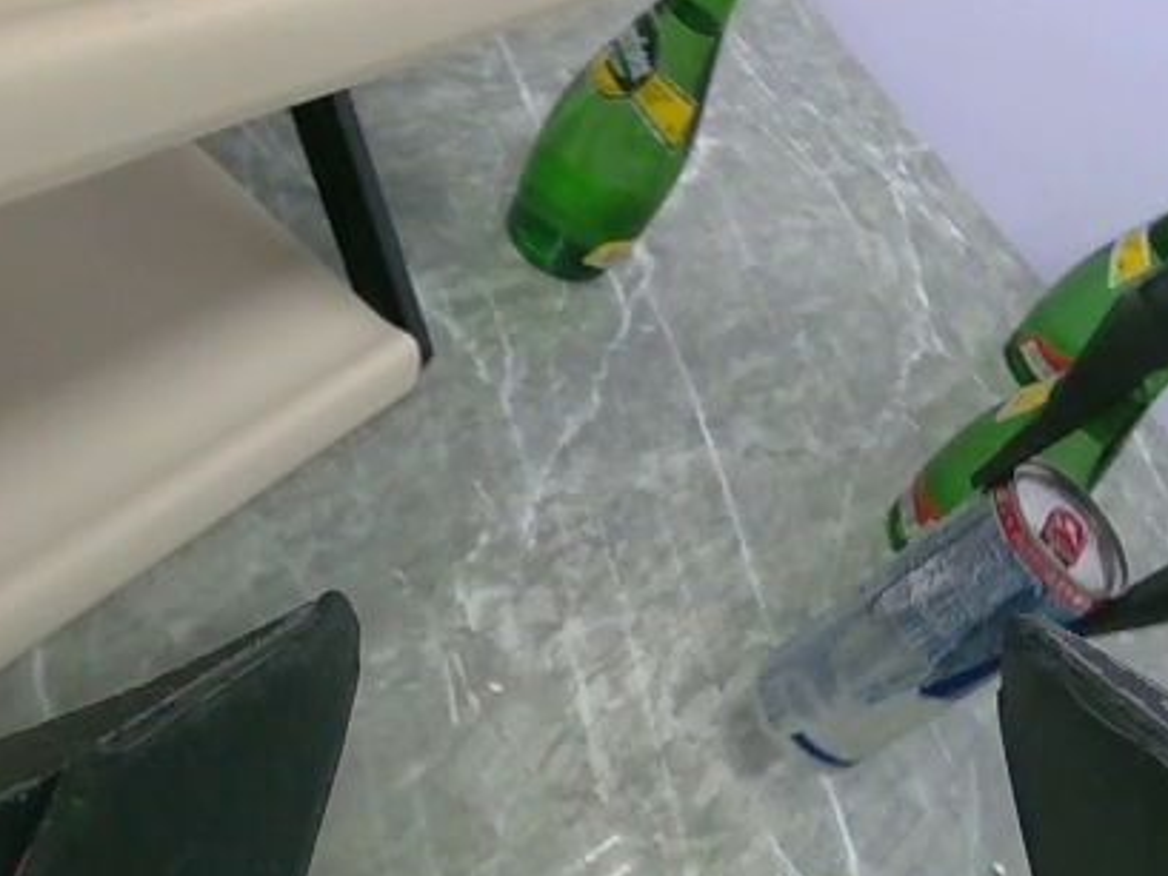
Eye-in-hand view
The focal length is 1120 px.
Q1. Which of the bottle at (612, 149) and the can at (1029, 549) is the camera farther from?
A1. The bottle.

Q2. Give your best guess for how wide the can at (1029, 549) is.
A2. 4.8 centimetres.

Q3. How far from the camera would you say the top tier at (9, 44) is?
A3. 17.7 centimetres.

